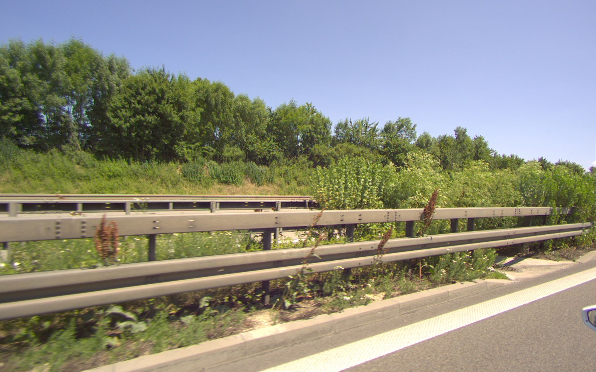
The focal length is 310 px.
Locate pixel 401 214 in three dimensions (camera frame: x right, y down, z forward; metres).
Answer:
(1.65, 0.41, 4.97)

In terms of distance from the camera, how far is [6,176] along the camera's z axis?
1973 cm

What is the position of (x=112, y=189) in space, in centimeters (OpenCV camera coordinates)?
(-1351, 9, 2197)

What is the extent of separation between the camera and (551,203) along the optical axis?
8.05m

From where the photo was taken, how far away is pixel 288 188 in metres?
29.6

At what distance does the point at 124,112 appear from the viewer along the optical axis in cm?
2387

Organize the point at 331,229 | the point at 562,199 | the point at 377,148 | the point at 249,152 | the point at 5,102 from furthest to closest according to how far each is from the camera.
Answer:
the point at 377,148
the point at 249,152
the point at 5,102
the point at 562,199
the point at 331,229

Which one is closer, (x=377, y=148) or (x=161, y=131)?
(x=161, y=131)

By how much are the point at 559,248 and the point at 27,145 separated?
3150 centimetres

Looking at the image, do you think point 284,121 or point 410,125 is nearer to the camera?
point 284,121

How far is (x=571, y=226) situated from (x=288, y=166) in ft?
83.6

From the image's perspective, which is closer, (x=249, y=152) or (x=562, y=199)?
(x=562, y=199)

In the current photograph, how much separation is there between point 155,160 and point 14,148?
8911 millimetres

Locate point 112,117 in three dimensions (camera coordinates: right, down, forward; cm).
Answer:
(-1455, -527, 2363)

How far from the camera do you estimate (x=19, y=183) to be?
19636 mm

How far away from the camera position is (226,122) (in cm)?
3292

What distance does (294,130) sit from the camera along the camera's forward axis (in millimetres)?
39292

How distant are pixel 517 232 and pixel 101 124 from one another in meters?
29.1

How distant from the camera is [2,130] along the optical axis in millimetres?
21899

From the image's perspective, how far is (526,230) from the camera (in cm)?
690

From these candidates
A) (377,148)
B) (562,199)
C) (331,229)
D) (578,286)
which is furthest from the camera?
(377,148)

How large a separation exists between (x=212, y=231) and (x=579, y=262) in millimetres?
7724

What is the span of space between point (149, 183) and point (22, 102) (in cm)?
971
